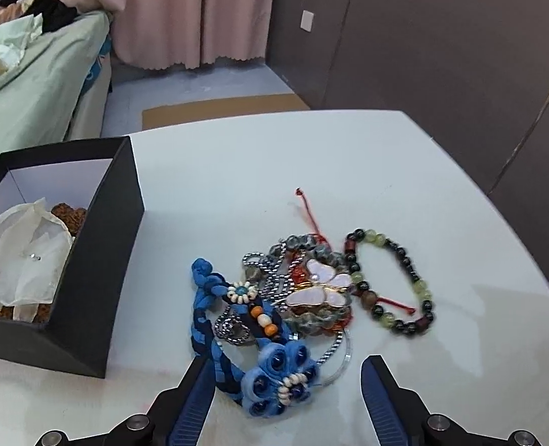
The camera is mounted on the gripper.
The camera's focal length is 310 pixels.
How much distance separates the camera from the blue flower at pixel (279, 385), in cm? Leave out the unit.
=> 10.8
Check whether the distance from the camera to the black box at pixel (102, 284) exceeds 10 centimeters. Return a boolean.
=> true
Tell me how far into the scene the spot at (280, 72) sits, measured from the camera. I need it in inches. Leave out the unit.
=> 57.3
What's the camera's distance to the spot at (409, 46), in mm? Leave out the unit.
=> 676
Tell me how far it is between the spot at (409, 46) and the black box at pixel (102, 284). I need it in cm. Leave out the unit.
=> 86.2
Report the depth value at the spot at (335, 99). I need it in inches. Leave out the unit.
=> 42.0
